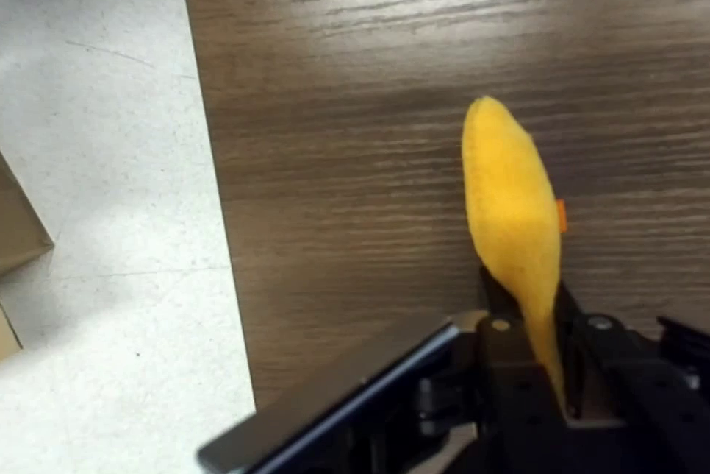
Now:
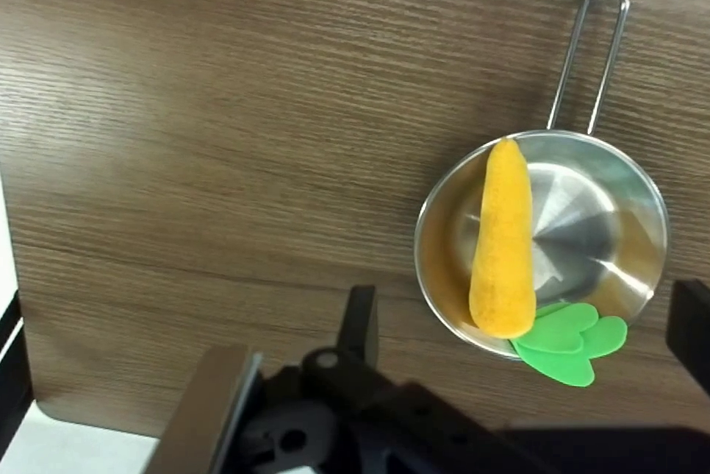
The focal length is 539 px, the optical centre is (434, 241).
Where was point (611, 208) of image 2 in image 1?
out of view
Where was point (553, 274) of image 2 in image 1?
out of view
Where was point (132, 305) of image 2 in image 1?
out of view
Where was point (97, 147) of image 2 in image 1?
hidden
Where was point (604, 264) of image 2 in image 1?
out of view
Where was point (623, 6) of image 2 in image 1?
out of view
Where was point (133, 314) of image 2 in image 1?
out of view
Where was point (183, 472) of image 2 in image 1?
on the gripper
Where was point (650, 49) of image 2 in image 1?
out of view
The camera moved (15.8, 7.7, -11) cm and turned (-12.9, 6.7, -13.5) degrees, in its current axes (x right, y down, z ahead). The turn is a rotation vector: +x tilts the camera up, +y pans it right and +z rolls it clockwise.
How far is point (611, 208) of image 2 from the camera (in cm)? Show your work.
In image 1: out of view, so can't triangulate
Depth by eye ≈ 30.2 cm
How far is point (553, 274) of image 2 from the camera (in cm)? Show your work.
In image 1: out of view, so can't triangulate
Depth by eye ≈ 31.7 cm
